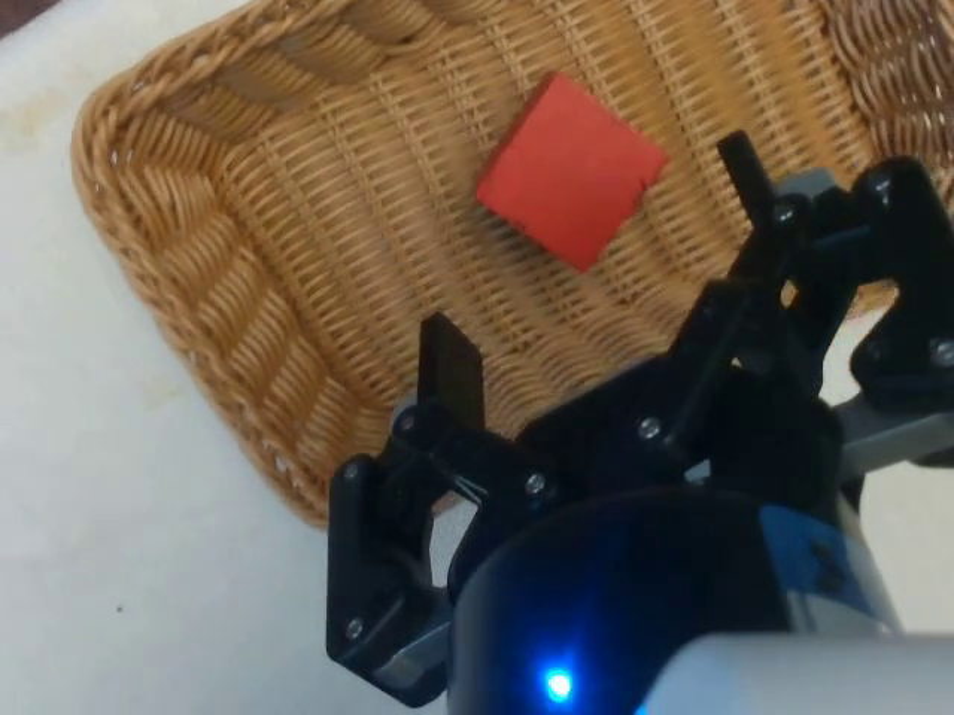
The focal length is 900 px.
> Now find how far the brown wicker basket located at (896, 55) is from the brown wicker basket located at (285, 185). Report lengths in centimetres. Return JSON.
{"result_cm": 23.3}
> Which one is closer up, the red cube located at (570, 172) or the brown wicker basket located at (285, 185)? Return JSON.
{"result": "red cube"}
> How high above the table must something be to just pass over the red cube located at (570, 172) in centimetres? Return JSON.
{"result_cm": 7.4}
